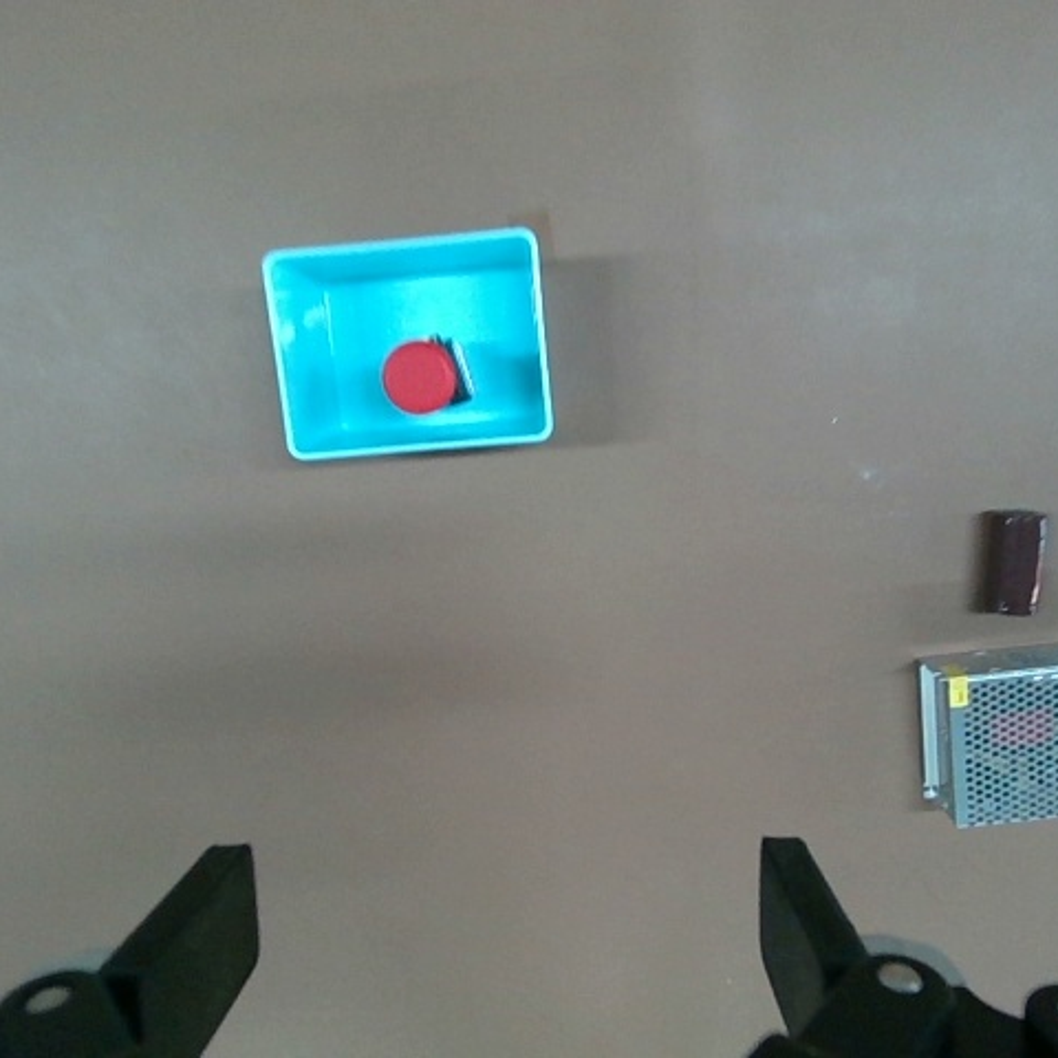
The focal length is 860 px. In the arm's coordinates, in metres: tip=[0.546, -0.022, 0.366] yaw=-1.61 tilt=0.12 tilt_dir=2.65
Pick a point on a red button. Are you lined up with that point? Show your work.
Red button: pixel (419, 369)
Where the gripper would land: (581, 519)
Gap right in the picture ~ -0.080 m
Gap up in the picture ~ 0.094 m
Picture right, in the arm's axes = (cos(yaw), sin(yaw)) = (cos(-1.61), sin(-1.61)) = (-0.039, -0.999)
Picture up, in the arm's axes = (-sin(yaw), cos(yaw)) = (0.999, -0.039)
Move = gap right * picture right + gap up * picture up = -0.080 * (-0.039, -0.999) + 0.094 * (0.999, -0.039) = (0.097, 0.076) m
New position = tip + move = (0.546, -0.022) + (0.097, 0.076) = (0.643, 0.054) m
Length of the move = sqrt(0.097**2 + 0.076**2) = 0.123 m
Lined up (within 0.02 m)? 0.123 >= 0.02, so no
